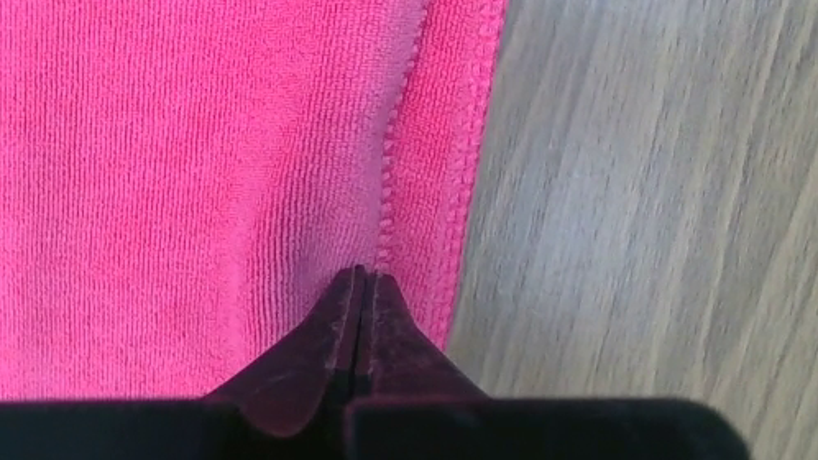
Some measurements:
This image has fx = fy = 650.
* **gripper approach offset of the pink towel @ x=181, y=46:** 3.5 centimeters
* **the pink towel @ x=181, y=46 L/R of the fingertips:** left
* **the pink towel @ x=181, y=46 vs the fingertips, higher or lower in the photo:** higher
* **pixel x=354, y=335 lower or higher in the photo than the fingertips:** lower
